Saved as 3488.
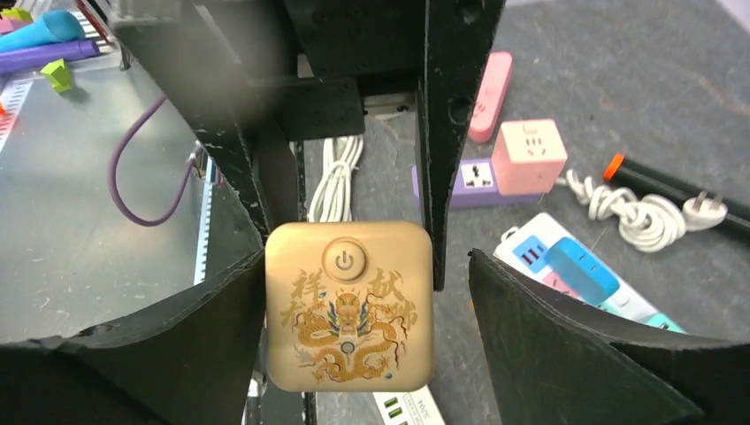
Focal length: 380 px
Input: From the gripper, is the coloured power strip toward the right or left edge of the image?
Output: right
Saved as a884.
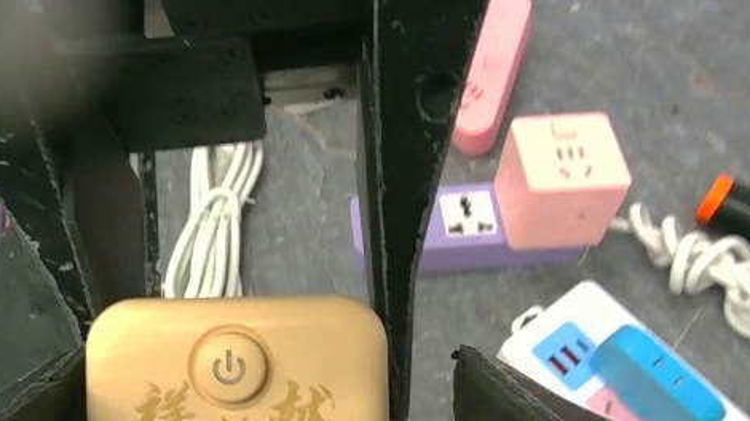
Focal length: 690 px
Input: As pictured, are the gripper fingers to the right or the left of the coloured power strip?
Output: left
